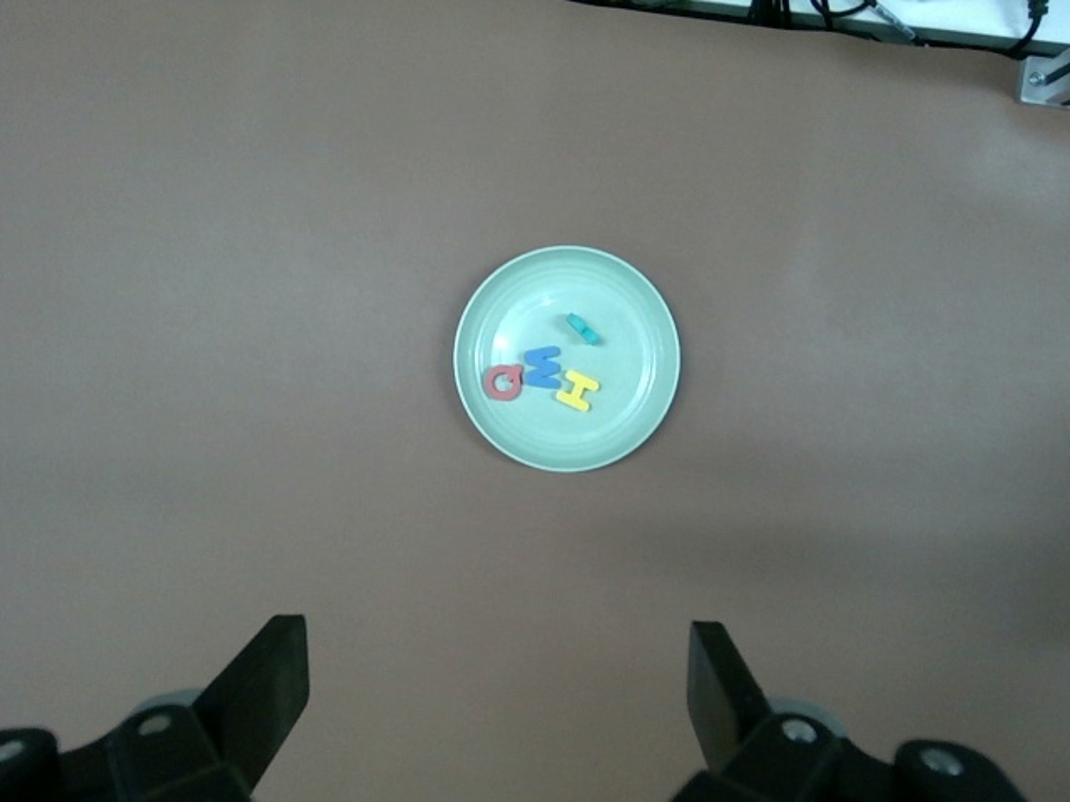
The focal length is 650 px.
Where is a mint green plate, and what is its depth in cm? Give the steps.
Location: (519, 313)
Endpoints: (487, 279), (646, 439)
Size in pixels = sqrt((646 - 487)^2 + (439 - 279)^2) = 226 px
Actual size ≈ 20.1 cm
Depth = focal length * actual size / size in pixels = 650 * 20.1 / 226 = 57.8 cm
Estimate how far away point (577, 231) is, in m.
0.59
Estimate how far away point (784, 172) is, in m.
0.59
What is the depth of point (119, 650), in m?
0.61
